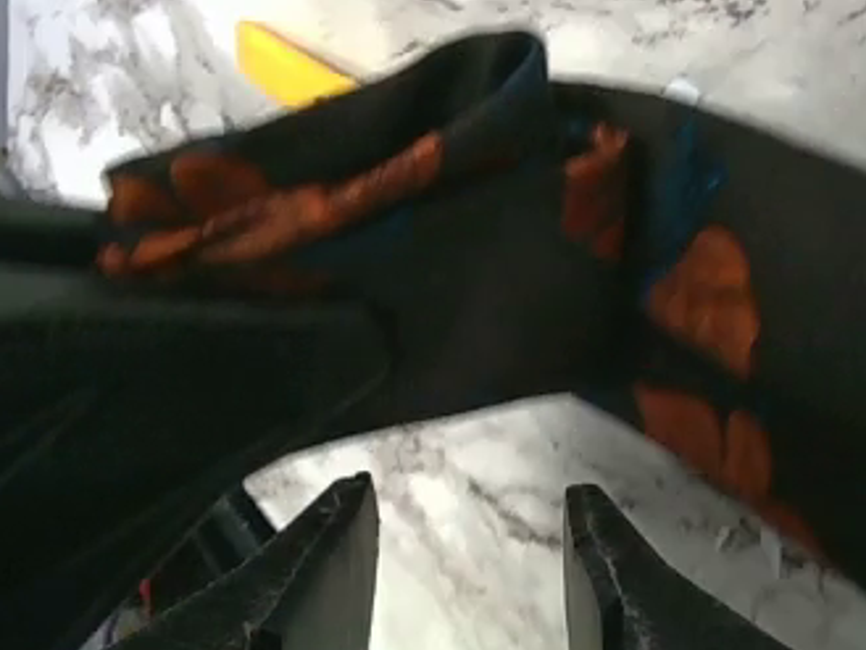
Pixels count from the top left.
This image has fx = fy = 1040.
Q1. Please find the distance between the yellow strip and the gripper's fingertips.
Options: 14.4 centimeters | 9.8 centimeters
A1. 14.4 centimeters

